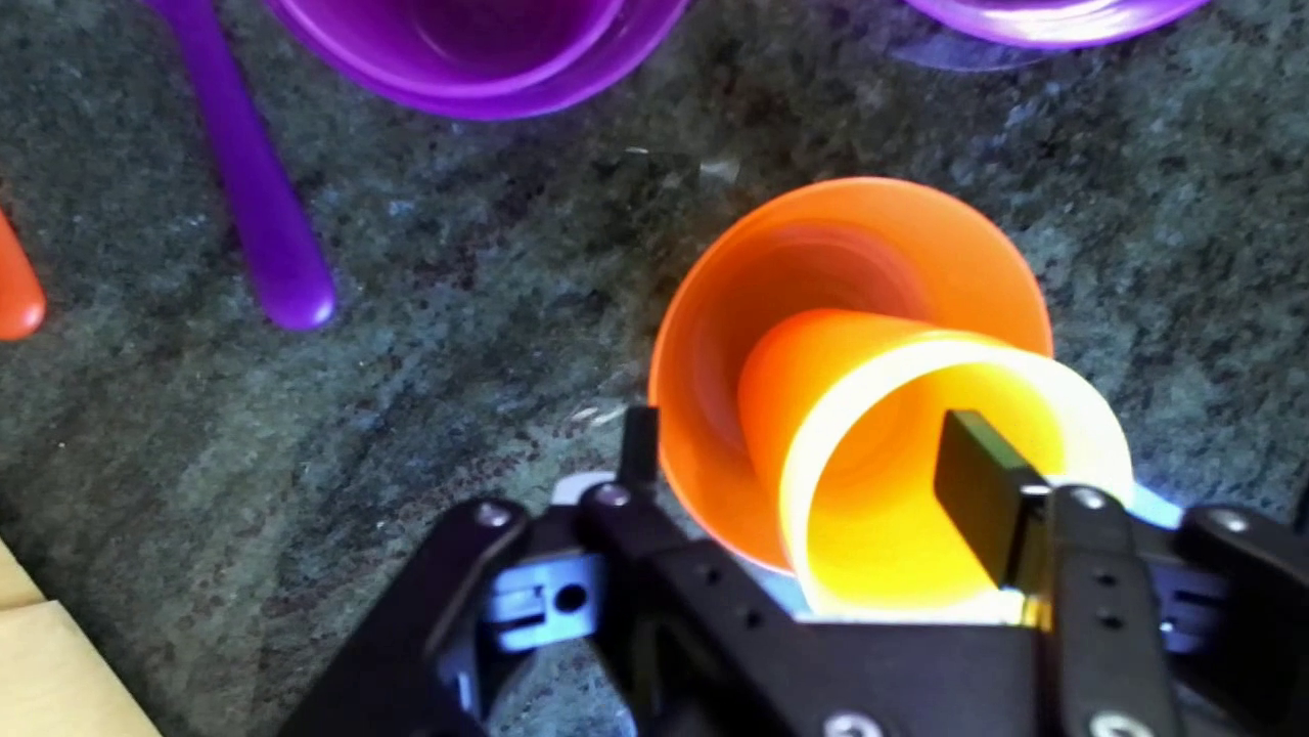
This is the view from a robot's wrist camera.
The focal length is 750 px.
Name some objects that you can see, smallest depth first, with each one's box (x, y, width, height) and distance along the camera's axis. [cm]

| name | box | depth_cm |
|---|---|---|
| orange cup | [738, 310, 396, 304] | 16.4 |
| orange utensil handle | [0, 214, 46, 126] | 22.0 |
| purple spoon | [144, 0, 191, 330] | 22.7 |
| light wooden block | [0, 602, 159, 135] | 22.8 |
| light wooden block | [0, 540, 44, 71] | 23.3 |
| orange cup | [648, 178, 404, 394] | 23.7 |

